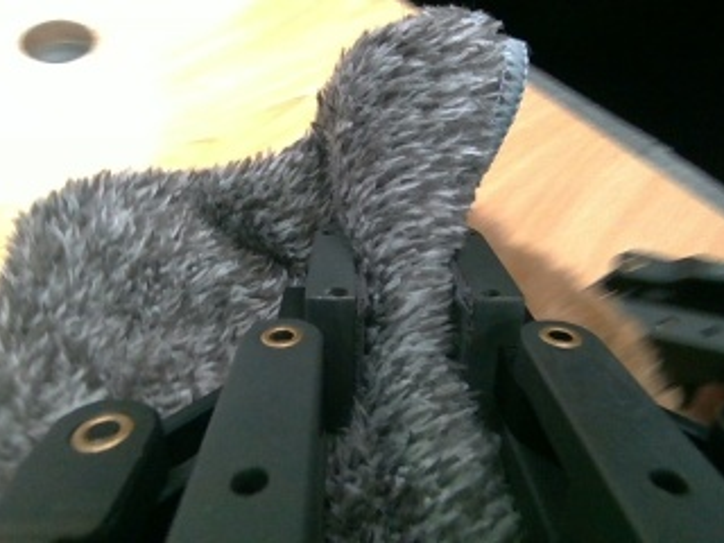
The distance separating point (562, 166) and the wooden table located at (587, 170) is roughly 1.8 cm.
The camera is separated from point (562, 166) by 32.9 cm.
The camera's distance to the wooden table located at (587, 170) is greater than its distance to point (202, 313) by 19.9 cm.
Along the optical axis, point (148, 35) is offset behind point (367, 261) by 23.9 cm.
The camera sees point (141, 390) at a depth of 11.4 cm.
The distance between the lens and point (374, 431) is 8.6 cm.
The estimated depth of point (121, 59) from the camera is 31.8 cm.
